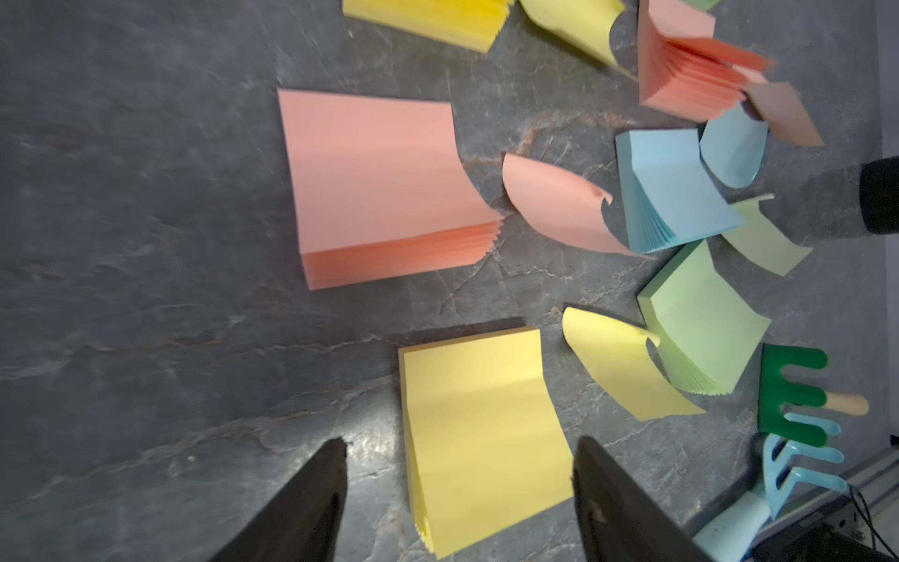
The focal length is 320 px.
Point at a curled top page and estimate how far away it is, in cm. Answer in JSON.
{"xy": [554, 197], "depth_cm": 18.8}
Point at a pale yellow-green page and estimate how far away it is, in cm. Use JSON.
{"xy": [491, 453], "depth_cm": 13.8}
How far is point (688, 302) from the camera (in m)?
0.224
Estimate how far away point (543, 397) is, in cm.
16.1
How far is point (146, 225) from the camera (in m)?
0.115
